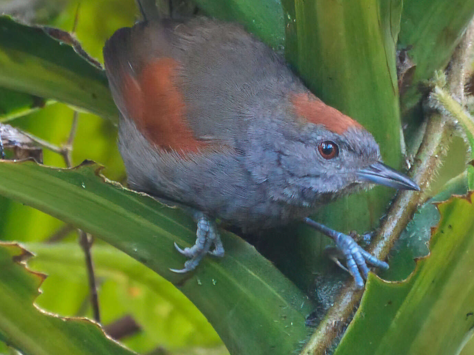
Query: Tell me the width of the gray bird at [234, 135] in the real world. Answer in a sentence.
Result: To fit around the gray bird at [234, 135], the fingers should spread 53 mm.
Query: Let me know the depth of the gray bird at [234, 135]. Answer in a sentence.
Result: The distance from the camera to the gray bird at [234, 135] is 239 mm.
